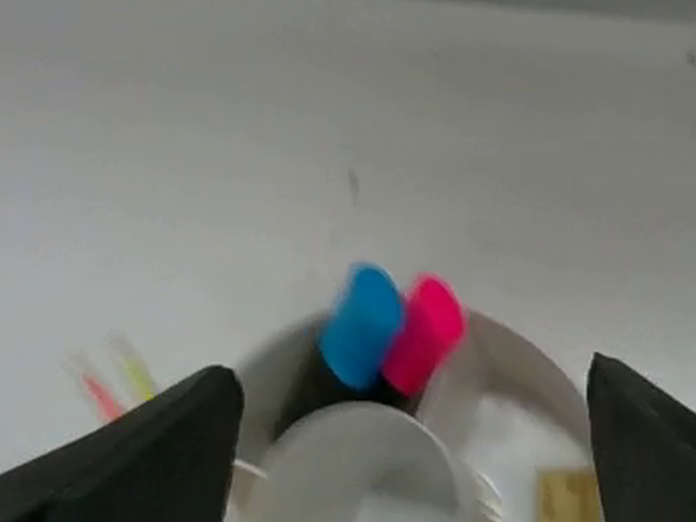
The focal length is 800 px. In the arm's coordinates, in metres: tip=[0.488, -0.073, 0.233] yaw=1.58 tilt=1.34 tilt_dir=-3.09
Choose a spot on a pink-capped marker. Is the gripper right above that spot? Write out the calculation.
Pink-capped marker: at (429, 332)
Going straight down, the gripper lands at: (474, 477)
Offset right in the picture: about -0.014 m
Offset up in the picture: about 0.046 m
Picture right, in the arm's axes = (cos(yaw), sin(yaw)) = (cos(1.58), sin(1.58)) = (-0.009, 1.000)
Picture up, in the arm's axes = (-sin(yaw), cos(yaw)) = (-1.000, -0.009)
Move = offset right * picture right + offset up * picture up = -0.014 * (-0.009, 1.000) + 0.046 * (-1.000, -0.009) = (-0.046, -0.014) m
New position = tip + move = (0.488, -0.073) + (-0.046, -0.014) = (0.442, -0.087) m
Length of the move = sqrt((-0.046)^2 + (-0.014)^2) = 0.048 m
Lined up (within 0.02 m)? 0.048 >= 0.02, so no
